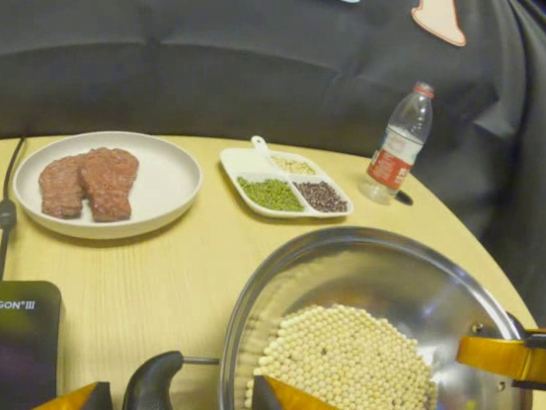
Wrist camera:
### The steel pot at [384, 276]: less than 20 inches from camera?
Yes.

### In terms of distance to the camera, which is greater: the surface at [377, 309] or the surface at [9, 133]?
The surface at [9, 133].

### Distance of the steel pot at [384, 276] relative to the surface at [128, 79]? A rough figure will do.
About 17 inches.

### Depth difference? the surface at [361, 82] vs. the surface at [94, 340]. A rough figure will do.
About 15 inches.

